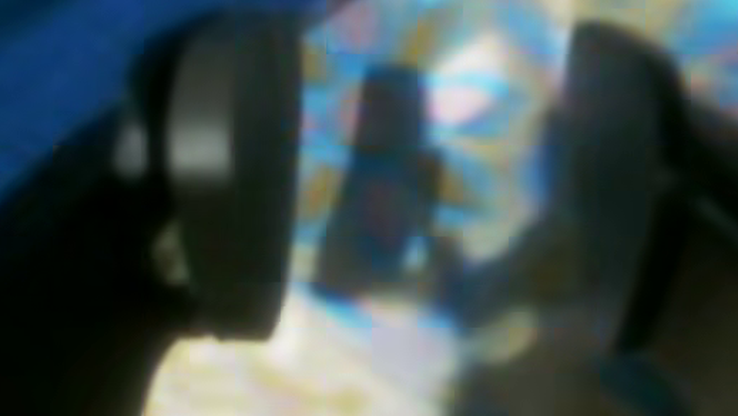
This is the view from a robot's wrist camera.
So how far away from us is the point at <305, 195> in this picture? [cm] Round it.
Around 19 centimetres.
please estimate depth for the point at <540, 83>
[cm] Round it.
Close to 18 centimetres.
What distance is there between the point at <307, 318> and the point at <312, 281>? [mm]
About 9 millimetres, straight-line.
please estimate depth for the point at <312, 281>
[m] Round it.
The depth is 0.19 metres.
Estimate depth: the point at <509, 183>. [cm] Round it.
It's roughly 19 centimetres from the lens.
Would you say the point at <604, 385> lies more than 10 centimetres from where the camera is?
Yep
